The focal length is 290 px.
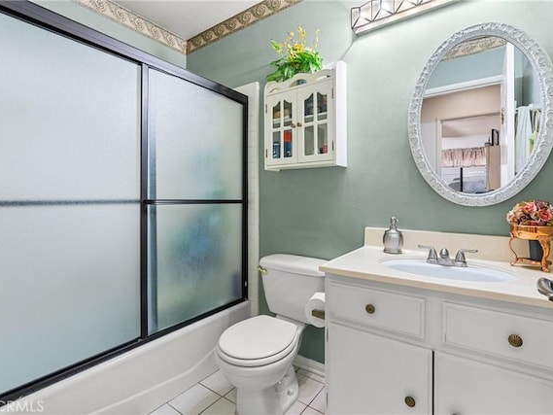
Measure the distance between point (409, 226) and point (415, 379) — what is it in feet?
2.36

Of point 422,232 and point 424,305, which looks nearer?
point 424,305

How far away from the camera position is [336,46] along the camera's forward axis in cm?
176

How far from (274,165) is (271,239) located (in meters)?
0.54

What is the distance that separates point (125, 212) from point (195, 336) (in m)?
0.85

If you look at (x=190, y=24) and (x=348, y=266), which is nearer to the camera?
(x=348, y=266)

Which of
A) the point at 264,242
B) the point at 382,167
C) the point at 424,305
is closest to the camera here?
the point at 424,305

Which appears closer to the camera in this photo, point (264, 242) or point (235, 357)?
point (235, 357)

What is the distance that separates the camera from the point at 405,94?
1513 millimetres

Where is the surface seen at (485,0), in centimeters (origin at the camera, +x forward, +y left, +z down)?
(132, -93, -93)

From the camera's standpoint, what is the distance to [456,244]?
1380mm

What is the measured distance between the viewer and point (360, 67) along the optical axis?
1666 millimetres

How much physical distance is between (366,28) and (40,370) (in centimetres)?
222

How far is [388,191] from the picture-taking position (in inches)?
62.3

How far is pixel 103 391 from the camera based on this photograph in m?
1.34

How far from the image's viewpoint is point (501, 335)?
35.7 inches

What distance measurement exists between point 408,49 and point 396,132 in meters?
0.42

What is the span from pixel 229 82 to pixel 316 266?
1.56m

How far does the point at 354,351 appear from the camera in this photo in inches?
46.5

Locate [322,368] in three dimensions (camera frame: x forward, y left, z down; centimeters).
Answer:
(183, -28, 100)

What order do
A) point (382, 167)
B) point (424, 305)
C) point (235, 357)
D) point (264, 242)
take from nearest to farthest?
1. point (424, 305)
2. point (235, 357)
3. point (382, 167)
4. point (264, 242)

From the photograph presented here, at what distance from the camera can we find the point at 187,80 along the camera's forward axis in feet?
5.70

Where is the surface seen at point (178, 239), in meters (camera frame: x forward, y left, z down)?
(1.72, 0.57, 0.19)
